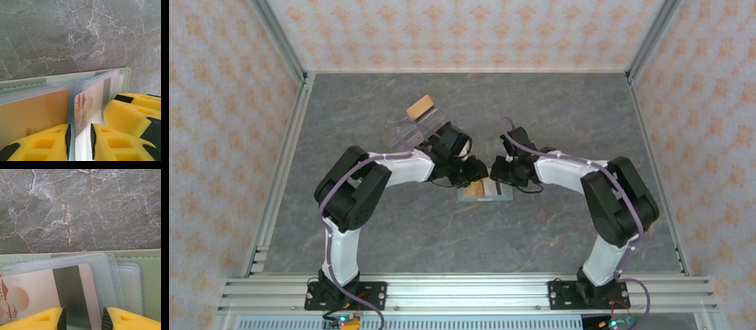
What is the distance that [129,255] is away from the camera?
91 mm

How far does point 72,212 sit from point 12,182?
1.54 inches

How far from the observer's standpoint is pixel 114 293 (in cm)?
9.3

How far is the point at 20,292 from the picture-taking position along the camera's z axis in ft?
0.355

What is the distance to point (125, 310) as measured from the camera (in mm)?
94

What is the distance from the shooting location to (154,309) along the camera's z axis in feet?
0.297

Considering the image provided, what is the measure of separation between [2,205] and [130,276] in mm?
79

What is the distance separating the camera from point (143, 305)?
0.092 m

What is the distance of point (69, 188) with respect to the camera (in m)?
0.097

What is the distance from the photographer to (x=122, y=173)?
8.6 cm

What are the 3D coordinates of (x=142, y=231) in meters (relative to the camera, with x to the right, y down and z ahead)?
(0.027, -0.008, 0.087)

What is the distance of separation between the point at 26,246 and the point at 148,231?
6.5 centimetres

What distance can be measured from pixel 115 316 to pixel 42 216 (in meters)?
0.060

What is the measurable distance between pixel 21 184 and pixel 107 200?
0.048 metres

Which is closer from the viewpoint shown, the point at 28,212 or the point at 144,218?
the point at 144,218

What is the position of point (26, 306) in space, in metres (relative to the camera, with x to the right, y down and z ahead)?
(-0.028, 0.029, 0.107)

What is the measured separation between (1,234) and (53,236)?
0.034m

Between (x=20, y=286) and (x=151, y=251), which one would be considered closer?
(x=151, y=251)

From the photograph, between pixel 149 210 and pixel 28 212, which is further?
pixel 28 212

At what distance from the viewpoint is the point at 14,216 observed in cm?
11.2

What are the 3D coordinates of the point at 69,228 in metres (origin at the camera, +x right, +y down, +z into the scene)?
(-0.005, -0.011, 0.100)
